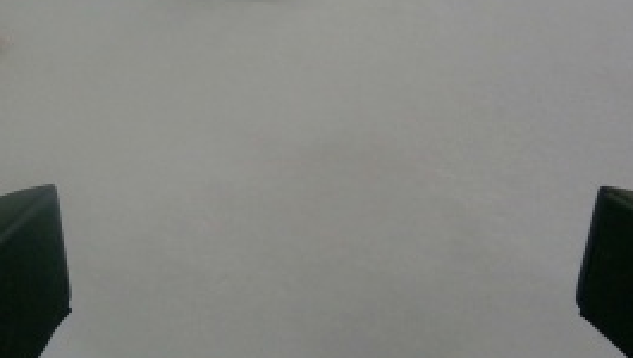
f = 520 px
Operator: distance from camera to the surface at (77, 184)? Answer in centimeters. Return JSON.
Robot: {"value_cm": 20.3}
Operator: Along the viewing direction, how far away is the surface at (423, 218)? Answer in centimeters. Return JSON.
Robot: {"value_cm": 19.0}
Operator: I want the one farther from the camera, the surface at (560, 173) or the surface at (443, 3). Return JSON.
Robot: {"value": "surface at (443, 3)"}
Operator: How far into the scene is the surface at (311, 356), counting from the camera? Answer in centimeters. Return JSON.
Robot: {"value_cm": 16.1}
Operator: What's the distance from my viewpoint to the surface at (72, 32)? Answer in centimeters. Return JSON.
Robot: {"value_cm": 26.3}
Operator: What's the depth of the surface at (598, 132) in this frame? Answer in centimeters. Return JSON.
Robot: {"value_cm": 21.2}
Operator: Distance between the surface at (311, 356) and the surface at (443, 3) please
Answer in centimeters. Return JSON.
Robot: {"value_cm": 18.7}
